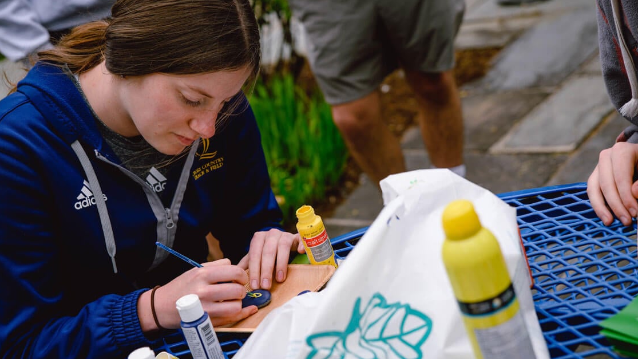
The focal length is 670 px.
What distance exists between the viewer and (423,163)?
3725 mm

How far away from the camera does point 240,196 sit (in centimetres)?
194

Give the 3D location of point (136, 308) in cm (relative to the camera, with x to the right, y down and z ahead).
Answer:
(-38, 27, 140)

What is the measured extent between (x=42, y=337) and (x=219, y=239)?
72 cm

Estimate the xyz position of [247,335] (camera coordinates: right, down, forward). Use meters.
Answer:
(-0.14, 0.31, 1.33)

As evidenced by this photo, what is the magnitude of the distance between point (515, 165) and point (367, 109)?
953 millimetres

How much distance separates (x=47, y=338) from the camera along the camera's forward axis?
141 cm

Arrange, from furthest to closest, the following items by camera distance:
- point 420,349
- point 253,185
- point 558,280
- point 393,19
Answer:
point 393,19, point 253,185, point 558,280, point 420,349

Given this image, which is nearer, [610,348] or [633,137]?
[610,348]

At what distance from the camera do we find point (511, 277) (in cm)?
96

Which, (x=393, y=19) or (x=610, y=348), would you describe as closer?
(x=610, y=348)

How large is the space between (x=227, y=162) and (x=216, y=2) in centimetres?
52

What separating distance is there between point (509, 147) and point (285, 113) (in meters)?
1.28

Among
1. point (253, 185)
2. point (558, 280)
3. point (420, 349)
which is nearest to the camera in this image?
point (420, 349)

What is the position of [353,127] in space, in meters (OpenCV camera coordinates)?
(0.15, -0.23, 3.00)

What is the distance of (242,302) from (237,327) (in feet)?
0.31

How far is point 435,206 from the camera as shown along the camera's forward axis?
3.68 feet

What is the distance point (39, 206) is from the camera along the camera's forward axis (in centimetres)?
148

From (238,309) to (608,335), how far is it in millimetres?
684

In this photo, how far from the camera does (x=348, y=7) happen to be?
2.87 m

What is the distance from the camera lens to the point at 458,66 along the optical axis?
483cm

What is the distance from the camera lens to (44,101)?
155 cm
